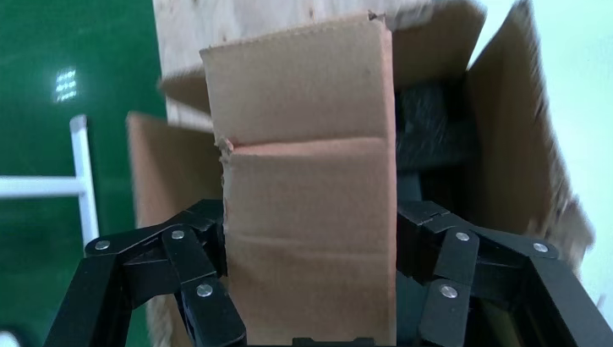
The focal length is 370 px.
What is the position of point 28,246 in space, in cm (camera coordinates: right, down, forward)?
(-118.0, 31.1, 150.5)

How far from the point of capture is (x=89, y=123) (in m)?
1.40

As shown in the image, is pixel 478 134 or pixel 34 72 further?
pixel 34 72

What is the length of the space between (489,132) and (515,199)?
0.217ft

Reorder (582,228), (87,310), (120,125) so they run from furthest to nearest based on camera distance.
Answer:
(120,125) > (582,228) > (87,310)

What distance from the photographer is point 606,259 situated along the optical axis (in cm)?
40.1

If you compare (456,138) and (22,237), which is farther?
(22,237)

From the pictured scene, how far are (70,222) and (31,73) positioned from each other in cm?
63.1

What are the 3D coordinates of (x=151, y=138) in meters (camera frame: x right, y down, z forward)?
(-0.138, -0.031, 0.322)

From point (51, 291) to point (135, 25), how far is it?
3.709ft

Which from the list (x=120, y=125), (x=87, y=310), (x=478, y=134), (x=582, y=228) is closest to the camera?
(x=87, y=310)

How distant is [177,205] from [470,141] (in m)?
0.28

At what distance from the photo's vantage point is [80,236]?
1.43 metres

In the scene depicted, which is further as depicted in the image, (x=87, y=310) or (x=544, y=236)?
(x=544, y=236)

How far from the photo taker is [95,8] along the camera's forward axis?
52.78 inches

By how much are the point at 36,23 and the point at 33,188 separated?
730mm

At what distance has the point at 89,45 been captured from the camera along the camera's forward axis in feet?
4.48

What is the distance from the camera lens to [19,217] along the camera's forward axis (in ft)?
4.96

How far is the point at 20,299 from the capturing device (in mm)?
1528

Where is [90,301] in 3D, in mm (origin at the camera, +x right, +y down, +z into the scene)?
(-53, 32, 89)

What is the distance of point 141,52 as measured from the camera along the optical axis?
130.6 cm

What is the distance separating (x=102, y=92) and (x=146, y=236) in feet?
4.87

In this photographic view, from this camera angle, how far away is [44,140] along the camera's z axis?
1.46 metres
